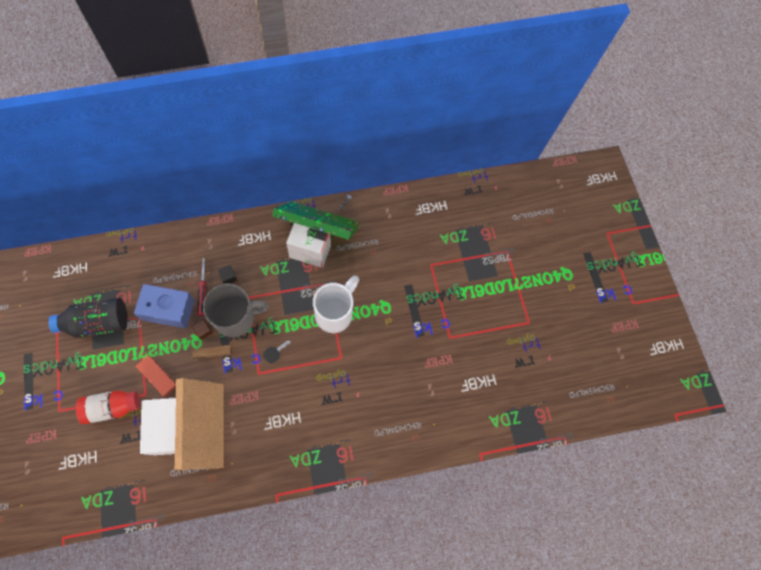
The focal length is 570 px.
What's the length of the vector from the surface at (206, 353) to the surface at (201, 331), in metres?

0.04 meters

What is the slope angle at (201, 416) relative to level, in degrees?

59°

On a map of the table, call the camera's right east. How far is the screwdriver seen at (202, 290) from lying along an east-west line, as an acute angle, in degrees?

87°

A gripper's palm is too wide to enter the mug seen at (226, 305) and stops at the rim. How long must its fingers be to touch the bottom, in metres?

0.07 meters

